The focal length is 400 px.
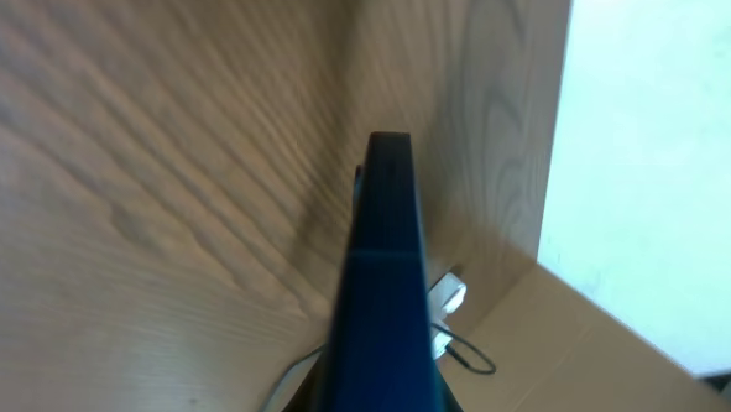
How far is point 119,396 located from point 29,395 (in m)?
0.055

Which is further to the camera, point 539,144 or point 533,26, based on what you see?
point 539,144

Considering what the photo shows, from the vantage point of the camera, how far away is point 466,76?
0.298 m

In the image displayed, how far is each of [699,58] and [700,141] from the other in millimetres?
92

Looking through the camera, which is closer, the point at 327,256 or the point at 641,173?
the point at 327,256

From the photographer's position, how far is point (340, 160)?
26.1cm

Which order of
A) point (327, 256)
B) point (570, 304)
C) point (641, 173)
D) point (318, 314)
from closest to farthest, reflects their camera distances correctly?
point (327, 256), point (318, 314), point (641, 173), point (570, 304)

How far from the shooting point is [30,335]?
19.0 centimetres

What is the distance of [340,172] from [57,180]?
15.1 centimetres

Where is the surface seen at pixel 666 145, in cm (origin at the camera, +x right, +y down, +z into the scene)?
(29.1, -5.9, 37.6)

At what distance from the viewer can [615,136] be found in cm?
42.4

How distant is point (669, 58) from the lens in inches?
11.95

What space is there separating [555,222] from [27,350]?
71.4 cm

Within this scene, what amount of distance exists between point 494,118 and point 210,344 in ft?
0.990

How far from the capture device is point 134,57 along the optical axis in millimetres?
150

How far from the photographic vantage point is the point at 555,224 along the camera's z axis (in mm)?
711

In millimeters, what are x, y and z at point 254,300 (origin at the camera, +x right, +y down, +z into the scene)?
(-79, 67, 289)

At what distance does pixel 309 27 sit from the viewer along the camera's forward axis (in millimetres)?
189

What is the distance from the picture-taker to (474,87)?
314 millimetres

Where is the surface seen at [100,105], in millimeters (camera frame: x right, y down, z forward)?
(-99, -37, 152)

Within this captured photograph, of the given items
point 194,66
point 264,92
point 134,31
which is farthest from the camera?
point 264,92

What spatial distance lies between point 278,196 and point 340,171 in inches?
1.83
